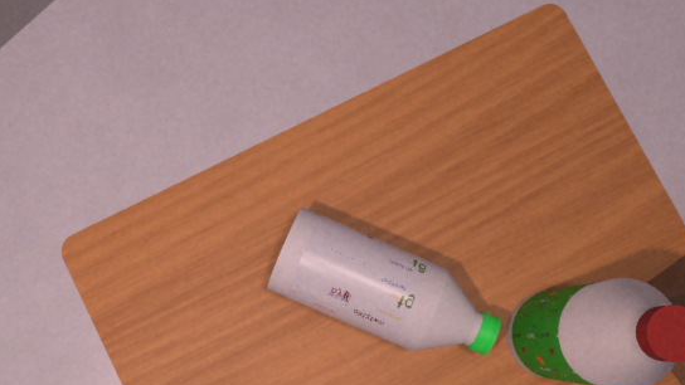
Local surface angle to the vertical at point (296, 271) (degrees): 63°
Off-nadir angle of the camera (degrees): 12°
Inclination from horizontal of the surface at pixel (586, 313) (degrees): 61°
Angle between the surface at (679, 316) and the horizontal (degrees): 0°
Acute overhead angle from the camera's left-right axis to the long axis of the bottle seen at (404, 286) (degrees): 23°
